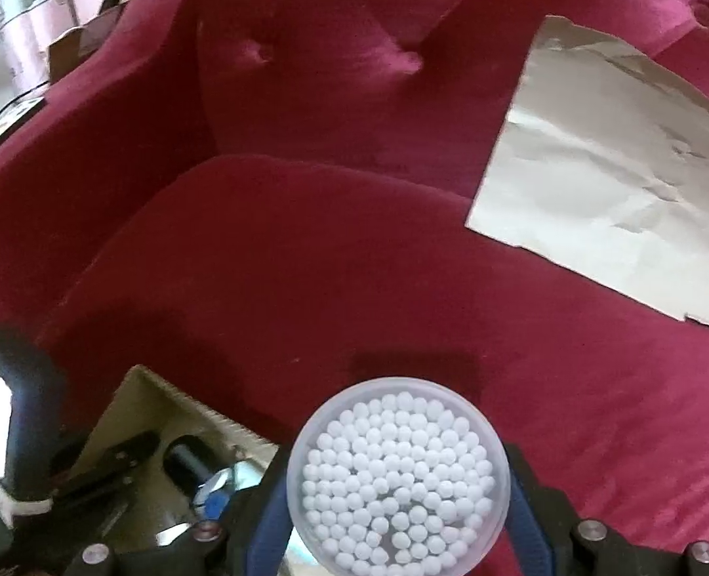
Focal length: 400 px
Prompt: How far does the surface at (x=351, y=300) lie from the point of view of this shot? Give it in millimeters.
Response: That's 341 millimeters.

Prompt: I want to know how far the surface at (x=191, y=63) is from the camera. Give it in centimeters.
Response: About 44.7 centimeters.

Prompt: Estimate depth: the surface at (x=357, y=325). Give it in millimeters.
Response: Roughly 326 millimeters.

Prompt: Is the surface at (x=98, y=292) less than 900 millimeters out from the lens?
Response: Yes

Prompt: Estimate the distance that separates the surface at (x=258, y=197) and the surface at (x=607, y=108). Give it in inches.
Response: Straight line: 14.4 inches.

